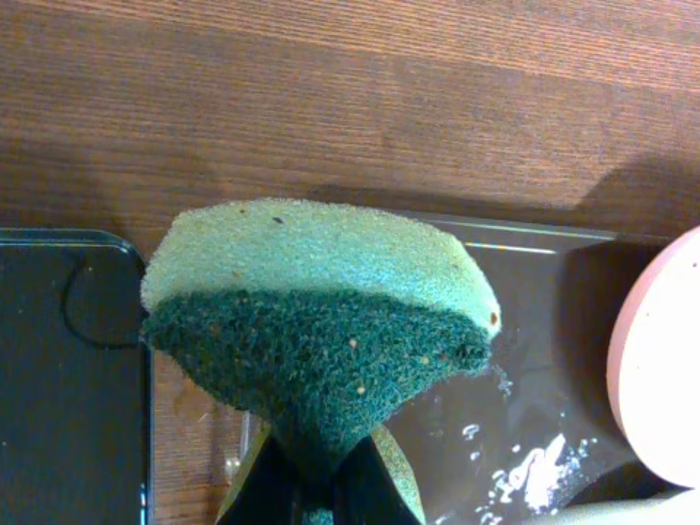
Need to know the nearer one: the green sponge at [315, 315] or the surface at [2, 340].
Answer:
The green sponge at [315, 315]
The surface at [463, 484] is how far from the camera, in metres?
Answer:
0.301 m
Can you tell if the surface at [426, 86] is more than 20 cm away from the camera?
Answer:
Yep
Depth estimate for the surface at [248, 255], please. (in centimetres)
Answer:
7.1 cm
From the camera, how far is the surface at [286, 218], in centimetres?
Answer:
7.7 cm
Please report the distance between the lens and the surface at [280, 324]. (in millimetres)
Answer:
68 mm
